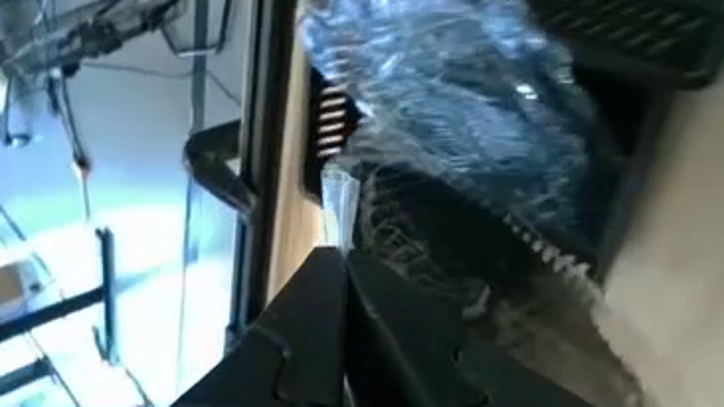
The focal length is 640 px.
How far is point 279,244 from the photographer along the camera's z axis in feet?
1.509

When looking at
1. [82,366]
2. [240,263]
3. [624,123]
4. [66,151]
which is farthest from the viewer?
[82,366]

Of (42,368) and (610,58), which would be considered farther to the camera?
(42,368)

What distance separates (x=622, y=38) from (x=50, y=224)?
3.655 m

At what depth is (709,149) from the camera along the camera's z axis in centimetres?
25.7

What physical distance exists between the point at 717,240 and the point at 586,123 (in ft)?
0.235

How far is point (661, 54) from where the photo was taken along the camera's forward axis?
214 mm

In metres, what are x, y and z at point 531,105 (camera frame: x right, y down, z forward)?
(0.061, -0.036, 0.245)

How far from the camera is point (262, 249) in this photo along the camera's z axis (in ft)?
1.517

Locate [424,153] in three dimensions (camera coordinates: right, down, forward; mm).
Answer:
(25, -21, 273)

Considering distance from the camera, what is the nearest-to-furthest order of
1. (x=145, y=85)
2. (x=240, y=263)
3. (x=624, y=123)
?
(x=624, y=123) → (x=240, y=263) → (x=145, y=85)

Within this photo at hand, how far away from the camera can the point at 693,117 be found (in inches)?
10.10

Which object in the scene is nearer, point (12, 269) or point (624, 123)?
point (624, 123)

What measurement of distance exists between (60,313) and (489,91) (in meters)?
3.152

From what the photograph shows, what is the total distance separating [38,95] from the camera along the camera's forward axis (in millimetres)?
2996

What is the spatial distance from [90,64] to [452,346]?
275.7 centimetres

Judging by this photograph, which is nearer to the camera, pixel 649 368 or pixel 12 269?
pixel 649 368

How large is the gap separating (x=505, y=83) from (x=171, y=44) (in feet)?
6.290

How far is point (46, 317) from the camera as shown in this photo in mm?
2906

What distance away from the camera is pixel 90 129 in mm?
2690

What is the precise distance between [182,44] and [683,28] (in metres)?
1.934

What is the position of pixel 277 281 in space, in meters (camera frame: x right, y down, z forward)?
(-0.063, 0.058, 0.474)

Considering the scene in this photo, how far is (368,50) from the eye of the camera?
0.256m
